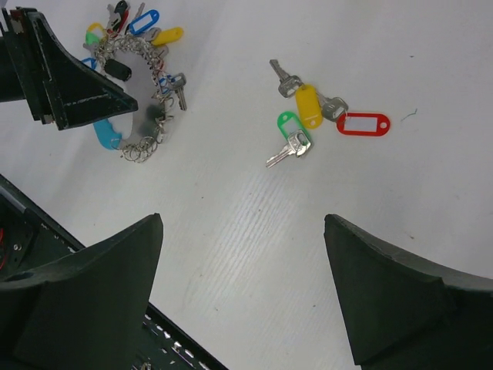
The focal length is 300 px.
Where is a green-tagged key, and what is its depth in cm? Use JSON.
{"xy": [288, 121], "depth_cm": 31.9}
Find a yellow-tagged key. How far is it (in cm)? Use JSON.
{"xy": [306, 100], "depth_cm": 31.1}
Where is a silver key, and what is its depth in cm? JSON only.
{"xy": [334, 107], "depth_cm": 30.3}
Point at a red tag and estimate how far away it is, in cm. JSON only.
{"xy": [351, 123], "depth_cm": 29.4}
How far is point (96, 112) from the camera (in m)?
0.31
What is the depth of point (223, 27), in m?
0.37
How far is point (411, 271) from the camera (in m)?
0.08
